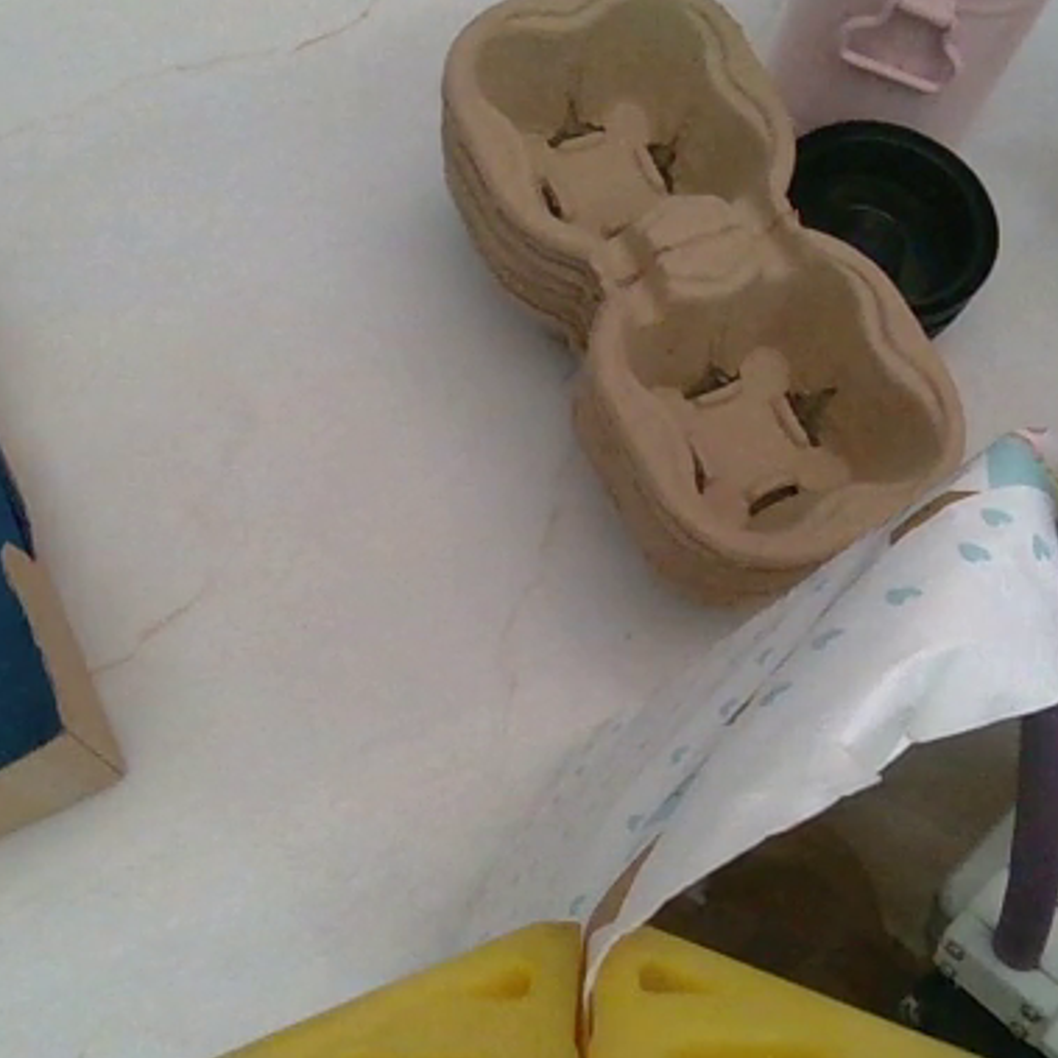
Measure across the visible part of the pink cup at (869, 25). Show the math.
Actual size ≈ 8.5 cm
Endpoints: (788, 6), (1008, 58)
Size in the image = sqrt((1008 - 788)^2 + (58 - 6)^2) = 226 px
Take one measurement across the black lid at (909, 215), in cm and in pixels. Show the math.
Actual size ≈ 8.7 cm
Endpoints: (814, 132), (985, 280)
Size in the image = sqrt((985 - 814)^2 + (280 - 132)^2) = 226 px
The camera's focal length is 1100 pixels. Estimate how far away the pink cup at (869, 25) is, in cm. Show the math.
Depth = focal length * actual size / size in the image = 1100 * 8.5 / 226 = 41.4 cm
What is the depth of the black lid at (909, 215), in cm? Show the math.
Depth = focal length * actual size / size in the image = 1100 * 8.7 / 226 = 42.3 cm
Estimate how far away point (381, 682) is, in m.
0.365
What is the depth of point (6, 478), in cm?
35.2
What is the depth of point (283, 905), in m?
0.335
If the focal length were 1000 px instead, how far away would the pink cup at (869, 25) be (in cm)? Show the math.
Depth = focal length * actual size / size in the image = 1000 * 8.5 / 226 = 37.6 cm
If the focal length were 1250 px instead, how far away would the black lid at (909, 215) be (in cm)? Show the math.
Depth = focal length * actual size / size in the image = 1250 * 8.7 / 226 = 48.1 cm
